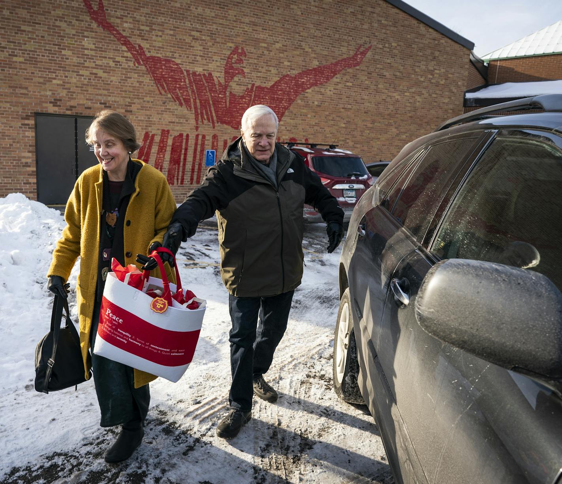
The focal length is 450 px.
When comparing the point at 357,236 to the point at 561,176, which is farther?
the point at 357,236

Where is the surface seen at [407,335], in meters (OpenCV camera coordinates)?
(0.48, 0.36, 1.72)

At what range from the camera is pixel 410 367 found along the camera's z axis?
1.65 m

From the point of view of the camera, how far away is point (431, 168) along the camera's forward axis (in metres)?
2.40

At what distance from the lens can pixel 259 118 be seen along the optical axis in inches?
106

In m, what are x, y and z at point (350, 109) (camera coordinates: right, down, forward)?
(2.24, -4.28, 14.70)

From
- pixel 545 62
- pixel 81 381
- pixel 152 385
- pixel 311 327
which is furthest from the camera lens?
pixel 545 62

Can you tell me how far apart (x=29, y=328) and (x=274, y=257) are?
2.75m

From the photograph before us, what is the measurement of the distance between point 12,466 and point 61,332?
77 cm

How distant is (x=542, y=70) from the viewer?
1856 cm

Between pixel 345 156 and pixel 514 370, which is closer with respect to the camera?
pixel 514 370

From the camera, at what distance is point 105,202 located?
250 cm

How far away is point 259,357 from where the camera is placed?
3.24 meters

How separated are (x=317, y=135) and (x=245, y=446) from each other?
41.1 feet

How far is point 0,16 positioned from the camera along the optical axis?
1023 centimetres

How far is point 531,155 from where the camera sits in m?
1.59

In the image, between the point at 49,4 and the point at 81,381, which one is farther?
the point at 49,4

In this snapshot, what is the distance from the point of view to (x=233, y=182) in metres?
2.72

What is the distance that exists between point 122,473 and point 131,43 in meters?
11.4

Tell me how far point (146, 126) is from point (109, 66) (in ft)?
5.42

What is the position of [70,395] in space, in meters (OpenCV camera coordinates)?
(-1.51, 1.11, 3.27)

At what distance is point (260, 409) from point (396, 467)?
1577 millimetres

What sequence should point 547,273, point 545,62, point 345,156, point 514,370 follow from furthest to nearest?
point 545,62, point 345,156, point 547,273, point 514,370
